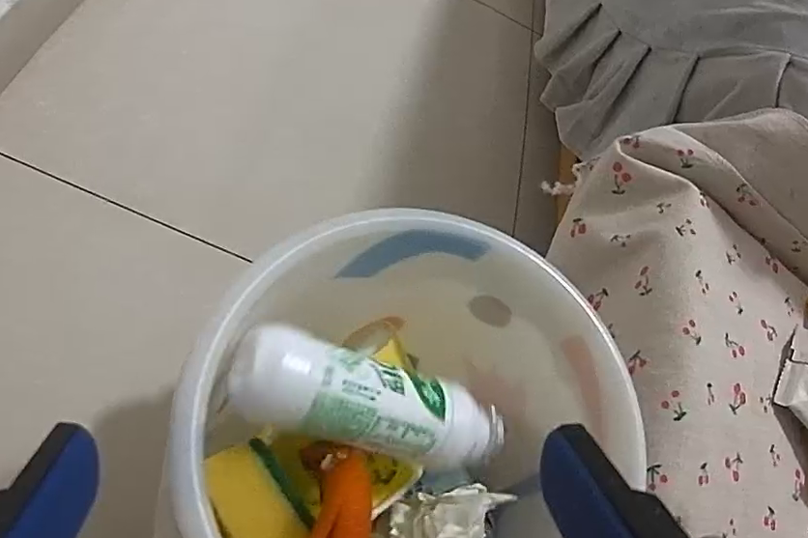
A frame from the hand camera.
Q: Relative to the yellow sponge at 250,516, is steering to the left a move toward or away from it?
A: toward
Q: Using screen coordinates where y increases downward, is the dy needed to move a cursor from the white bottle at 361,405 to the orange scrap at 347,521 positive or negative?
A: positive
